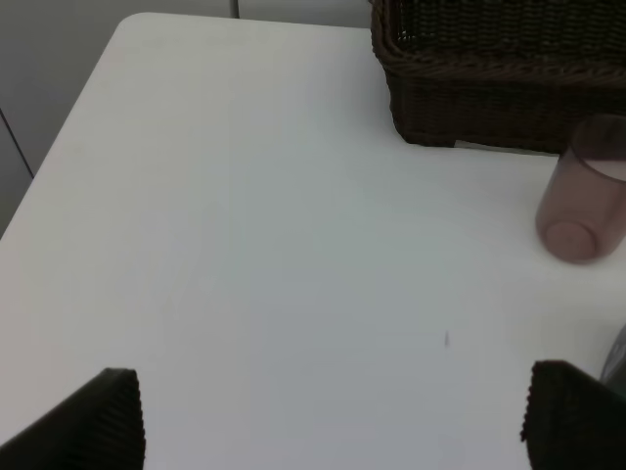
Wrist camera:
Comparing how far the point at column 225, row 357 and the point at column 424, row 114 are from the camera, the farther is the point at column 424, row 114.
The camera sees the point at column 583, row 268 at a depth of 18.0 in.
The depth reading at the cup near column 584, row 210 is 16.3 in.
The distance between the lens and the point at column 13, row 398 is 15.0 in.
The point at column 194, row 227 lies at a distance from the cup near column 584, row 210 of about 11.4 in.
